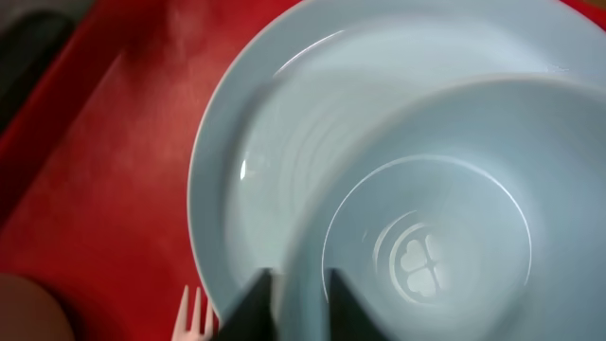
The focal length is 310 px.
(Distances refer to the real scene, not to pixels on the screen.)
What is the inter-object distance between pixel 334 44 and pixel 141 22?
109 millimetres

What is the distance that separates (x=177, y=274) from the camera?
14.6cm

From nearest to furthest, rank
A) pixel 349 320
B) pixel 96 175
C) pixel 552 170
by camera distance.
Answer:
1. pixel 349 320
2. pixel 552 170
3. pixel 96 175

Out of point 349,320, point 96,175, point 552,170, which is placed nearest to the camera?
point 349,320

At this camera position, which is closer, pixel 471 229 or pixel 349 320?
pixel 349 320

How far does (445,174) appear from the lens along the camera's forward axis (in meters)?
0.131

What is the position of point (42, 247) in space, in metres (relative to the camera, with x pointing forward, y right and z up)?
(0.157, -0.133, -0.040)

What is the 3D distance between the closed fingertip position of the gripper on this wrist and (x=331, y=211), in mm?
46

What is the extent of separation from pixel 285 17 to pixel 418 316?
0.139 meters

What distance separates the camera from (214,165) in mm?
136

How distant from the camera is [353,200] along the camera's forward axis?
13.4 centimetres

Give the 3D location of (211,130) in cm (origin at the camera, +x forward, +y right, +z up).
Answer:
(13.5, -3.9, 1.7)

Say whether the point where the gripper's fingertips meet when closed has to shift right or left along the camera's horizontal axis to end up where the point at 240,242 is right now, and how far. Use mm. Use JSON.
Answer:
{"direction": "left", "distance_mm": 26}

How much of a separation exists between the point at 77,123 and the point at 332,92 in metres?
0.139

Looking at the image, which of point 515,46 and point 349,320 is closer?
point 349,320

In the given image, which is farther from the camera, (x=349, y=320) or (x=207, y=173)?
(x=207, y=173)

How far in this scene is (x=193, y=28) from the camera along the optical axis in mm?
165

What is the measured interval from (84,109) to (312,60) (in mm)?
127

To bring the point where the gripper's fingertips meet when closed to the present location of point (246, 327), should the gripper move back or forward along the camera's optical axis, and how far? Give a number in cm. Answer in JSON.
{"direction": "back", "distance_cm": 3.5}

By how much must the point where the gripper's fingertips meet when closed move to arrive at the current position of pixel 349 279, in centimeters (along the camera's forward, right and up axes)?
(3.5, 2.1, -1.2)

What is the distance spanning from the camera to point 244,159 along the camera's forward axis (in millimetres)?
143

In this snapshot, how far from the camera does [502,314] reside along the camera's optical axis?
121 mm

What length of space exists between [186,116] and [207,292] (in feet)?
0.286

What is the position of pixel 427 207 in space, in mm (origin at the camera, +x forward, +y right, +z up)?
(129, 54, -16)

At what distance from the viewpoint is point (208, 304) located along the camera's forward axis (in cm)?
13.7

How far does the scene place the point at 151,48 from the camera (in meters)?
0.167

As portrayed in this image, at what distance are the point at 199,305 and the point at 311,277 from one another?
0.053m
